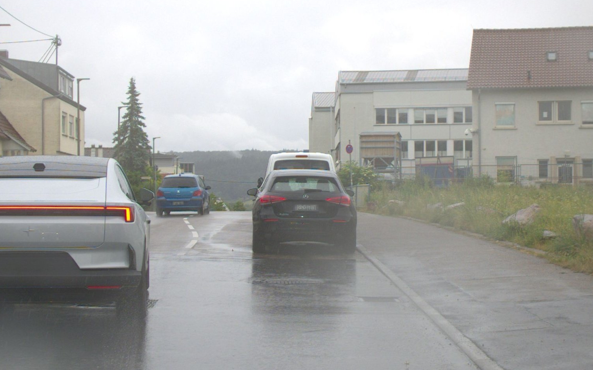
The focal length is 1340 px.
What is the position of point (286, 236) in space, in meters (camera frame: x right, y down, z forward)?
(-0.16, 0.85, 22.40)

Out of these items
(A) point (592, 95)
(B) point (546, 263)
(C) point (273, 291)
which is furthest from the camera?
(A) point (592, 95)

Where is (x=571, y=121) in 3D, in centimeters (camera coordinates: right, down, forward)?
(1584, -362, 7777)

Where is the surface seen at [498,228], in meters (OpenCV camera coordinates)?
(3.97, 0.86, 26.50)

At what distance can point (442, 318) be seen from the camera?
1326cm

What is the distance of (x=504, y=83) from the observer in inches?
3082

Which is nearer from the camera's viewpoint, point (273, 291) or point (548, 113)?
point (273, 291)

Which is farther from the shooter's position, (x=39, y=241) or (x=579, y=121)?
(x=579, y=121)

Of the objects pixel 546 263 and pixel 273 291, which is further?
pixel 273 291

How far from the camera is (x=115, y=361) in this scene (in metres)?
11.3

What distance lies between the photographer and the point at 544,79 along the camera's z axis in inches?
3080

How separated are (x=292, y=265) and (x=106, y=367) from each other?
446 inches

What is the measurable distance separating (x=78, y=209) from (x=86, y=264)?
0.46m

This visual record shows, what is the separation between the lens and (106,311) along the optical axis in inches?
463

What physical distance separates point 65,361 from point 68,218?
47.2 inches

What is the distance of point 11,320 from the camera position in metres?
11.2

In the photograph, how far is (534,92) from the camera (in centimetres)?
7825

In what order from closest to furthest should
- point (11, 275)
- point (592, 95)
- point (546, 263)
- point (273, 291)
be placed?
point (11, 275), point (546, 263), point (273, 291), point (592, 95)

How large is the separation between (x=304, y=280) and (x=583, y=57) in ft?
199

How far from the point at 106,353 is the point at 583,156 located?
69.2 m

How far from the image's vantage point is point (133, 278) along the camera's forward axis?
11.5m

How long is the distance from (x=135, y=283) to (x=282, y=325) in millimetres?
11042

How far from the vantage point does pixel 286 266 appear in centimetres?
2261
